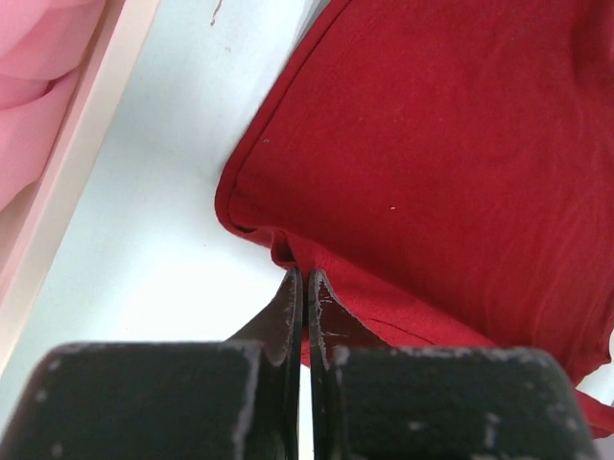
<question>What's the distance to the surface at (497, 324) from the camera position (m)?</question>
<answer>0.406 metres</answer>
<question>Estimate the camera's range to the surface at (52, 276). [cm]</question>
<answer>19.4 centimetres</answer>
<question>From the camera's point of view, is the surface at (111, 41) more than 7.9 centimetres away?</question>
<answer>Yes</answer>
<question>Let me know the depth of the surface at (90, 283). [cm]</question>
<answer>20.4 centimetres</answer>
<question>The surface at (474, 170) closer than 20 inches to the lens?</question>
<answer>Yes</answer>
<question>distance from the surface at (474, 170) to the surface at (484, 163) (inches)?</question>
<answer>0.5 inches</answer>
